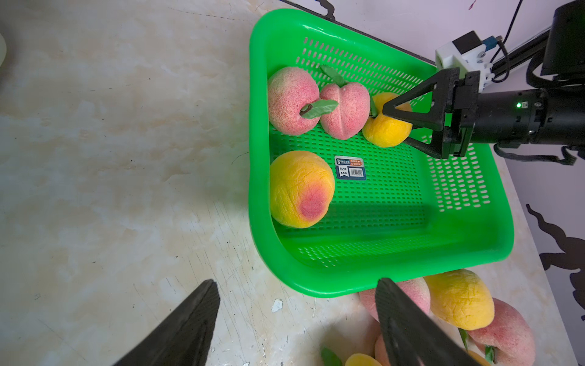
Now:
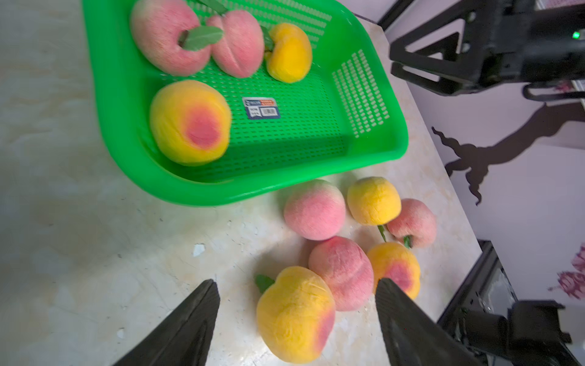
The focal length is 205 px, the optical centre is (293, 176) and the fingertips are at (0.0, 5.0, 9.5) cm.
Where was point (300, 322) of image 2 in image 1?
out of view
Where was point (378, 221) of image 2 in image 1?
[463, 325]
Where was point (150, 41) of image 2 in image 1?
[279, 110]
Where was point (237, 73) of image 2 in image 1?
[338, 136]
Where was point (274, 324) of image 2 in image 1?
out of view
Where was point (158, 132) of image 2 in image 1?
[274, 197]
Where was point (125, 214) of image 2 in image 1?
[227, 257]
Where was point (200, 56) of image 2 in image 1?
[313, 122]
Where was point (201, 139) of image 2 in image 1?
[309, 212]
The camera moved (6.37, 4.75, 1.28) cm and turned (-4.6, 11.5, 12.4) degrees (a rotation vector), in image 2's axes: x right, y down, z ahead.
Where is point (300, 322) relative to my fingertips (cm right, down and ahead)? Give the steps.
In image 1: out of view, so can't triangulate
Estimated depth ≈ 17.8 cm
Right of the camera ≈ 0.5 cm
Down from the camera ≈ 11.9 cm
Offset = (right, down, depth) − fingertips = (0.5, 11.9, 17.8) − (0.0, 5.0, 9.5) = (0.5, 6.9, 8.3) cm
Between the fingers? no
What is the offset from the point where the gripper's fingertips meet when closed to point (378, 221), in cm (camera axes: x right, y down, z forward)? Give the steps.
In image 1: (463, 325)
Lens distortion: small
Corrected for the turn = (463, 325) rotated by (4.6, -11.5, -12.4) degrees = (418, 255)
Shift in x = 418 − 378 = 40 px
Pixels from centre = 418 − 293 = 125 px
Depth = (focal length × move right − pixels from centre × move ahead) ÷ shift = (205 × 6.37 − 125 × 1.28) ÷ 40 = (1305.85 − 160) ÷ 40 = 1145.85 ÷ 40 = 28.6 cm
Right of the camera ≈ 11.9 cm
Down from the camera ≈ 5.9 cm
Offset = (right, down, depth) − fingertips = (11.9, 5.9, 28.6) − (0.0, 5.0, 9.5) = (11.9, 0.9, 19.1) cm
Between the fingers? no
